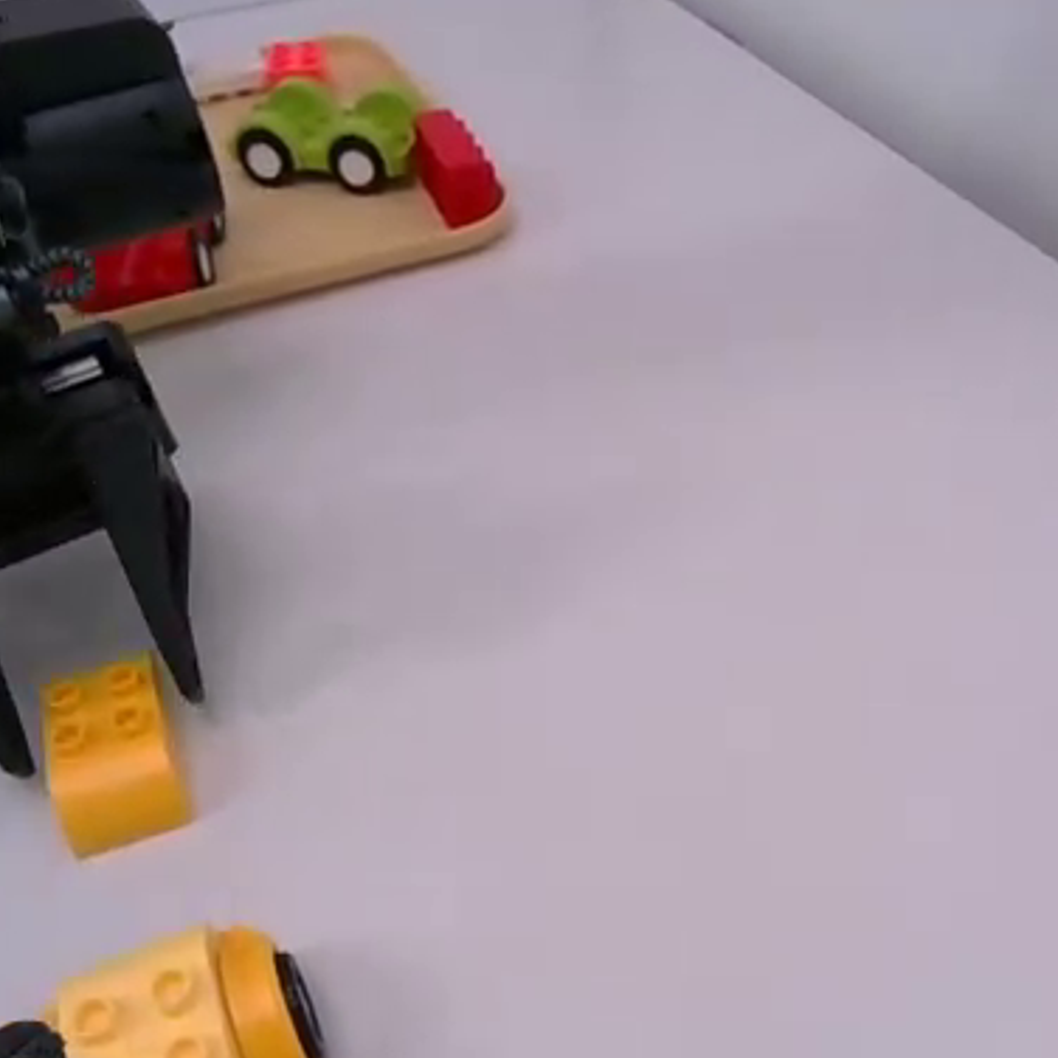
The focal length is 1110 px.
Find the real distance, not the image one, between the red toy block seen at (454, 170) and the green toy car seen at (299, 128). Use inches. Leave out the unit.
3.9
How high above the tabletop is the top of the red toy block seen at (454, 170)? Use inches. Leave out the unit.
1.3
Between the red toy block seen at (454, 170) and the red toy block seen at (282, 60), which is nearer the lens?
red toy block seen at (454, 170)
